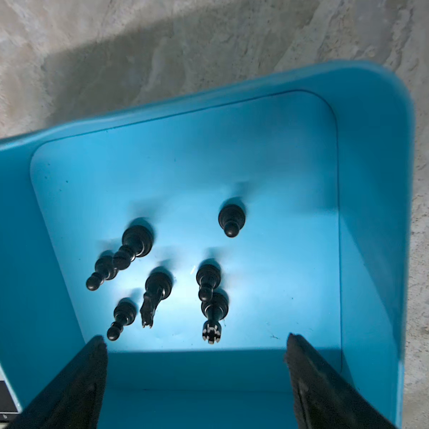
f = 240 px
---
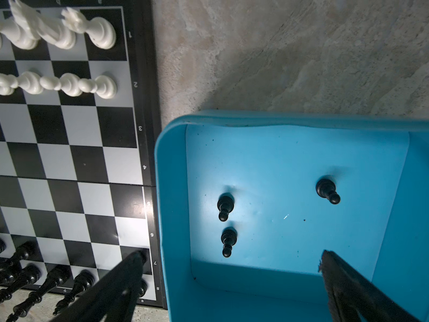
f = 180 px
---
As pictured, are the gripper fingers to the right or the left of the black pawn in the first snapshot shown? right
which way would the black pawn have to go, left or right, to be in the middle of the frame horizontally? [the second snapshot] left
